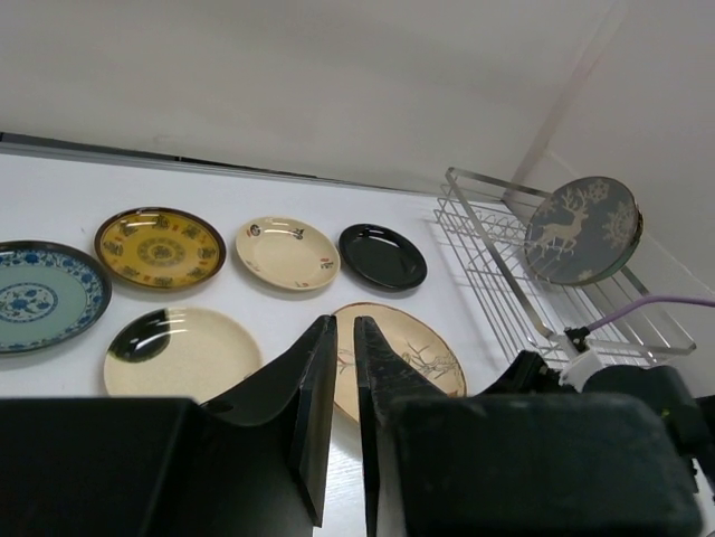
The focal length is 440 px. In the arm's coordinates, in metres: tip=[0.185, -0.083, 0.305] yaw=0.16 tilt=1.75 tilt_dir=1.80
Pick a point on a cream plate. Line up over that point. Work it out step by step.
Cream plate: at (194, 352)
Where the gripper would land: below the image
Error right in the image ~ -0.073 m
Error up in the image ~ 0.197 m
Image right, in the arm's axes = (cos(yaw), sin(yaw)) = (cos(0.16), sin(0.16)) = (0.987, 0.159)
Image up, in the arm's axes = (-sin(yaw), cos(yaw)) = (-0.159, 0.987)
Move = error right * image right + error up * image up = -0.073 * (0.987, 0.159) + 0.197 * (-0.159, 0.987) = (-0.103, 0.183) m
New position = tip + move = (0.185, -0.083) + (-0.103, 0.183) = (0.082, 0.100) m
Length of the move = sqrt((-0.103)**2 + 0.183**2) = 0.210 m
Lined up to begin with (within 0.02 m)? 0.210 >= 0.02, so no
